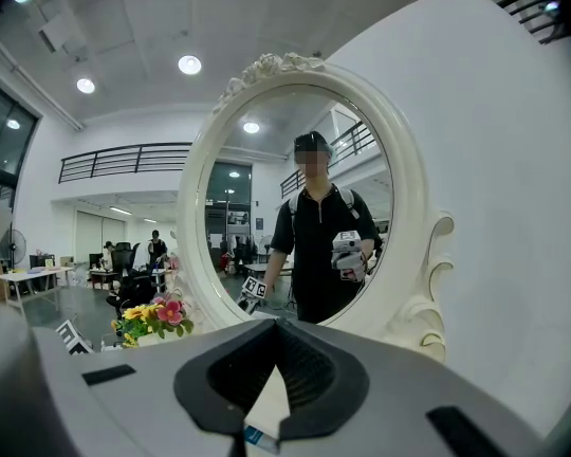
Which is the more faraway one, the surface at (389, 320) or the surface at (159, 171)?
The surface at (159, 171).
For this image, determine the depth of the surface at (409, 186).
0.192 meters.
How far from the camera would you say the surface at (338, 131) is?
3.821 meters.
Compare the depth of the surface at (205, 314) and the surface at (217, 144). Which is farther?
The surface at (217, 144).
